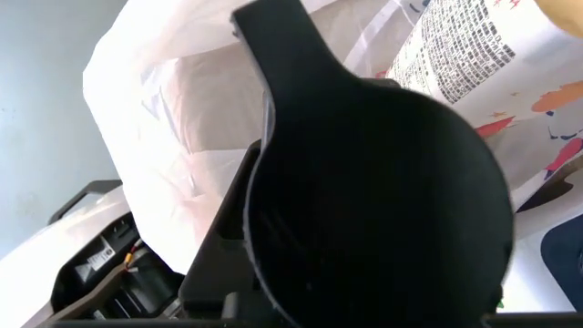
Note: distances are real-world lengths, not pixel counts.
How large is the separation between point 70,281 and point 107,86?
696 millimetres

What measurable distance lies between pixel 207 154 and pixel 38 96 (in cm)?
115.9

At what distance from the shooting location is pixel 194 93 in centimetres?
19.9

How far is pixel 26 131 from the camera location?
97.0cm

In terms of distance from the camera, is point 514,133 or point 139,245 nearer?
point 514,133

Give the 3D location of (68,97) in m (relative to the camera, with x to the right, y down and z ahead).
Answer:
(-0.751, -0.223, 1.002)

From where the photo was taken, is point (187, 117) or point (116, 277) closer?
point (187, 117)

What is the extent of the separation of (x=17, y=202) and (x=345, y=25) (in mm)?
1163

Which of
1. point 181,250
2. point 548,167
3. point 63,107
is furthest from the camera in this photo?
point 63,107

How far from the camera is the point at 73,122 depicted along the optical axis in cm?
98.1

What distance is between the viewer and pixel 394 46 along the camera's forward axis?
0.662ft

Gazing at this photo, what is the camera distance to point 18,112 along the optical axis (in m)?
0.984

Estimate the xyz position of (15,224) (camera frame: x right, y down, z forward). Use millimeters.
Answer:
(-847, 193, 909)

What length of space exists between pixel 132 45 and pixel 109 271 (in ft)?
2.191

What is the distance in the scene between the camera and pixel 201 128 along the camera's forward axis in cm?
19.5

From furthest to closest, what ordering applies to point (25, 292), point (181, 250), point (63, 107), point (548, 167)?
point (63, 107) → point (25, 292) → point (181, 250) → point (548, 167)

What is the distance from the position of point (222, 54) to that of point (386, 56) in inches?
4.46

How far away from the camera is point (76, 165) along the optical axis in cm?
94.8

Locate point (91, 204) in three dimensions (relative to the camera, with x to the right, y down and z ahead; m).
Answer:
(-0.474, 0.102, 0.706)

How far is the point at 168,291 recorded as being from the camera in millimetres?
653

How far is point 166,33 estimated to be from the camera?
0.580ft

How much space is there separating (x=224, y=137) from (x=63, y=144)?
3.406 ft

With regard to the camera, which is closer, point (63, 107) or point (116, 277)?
point (116, 277)
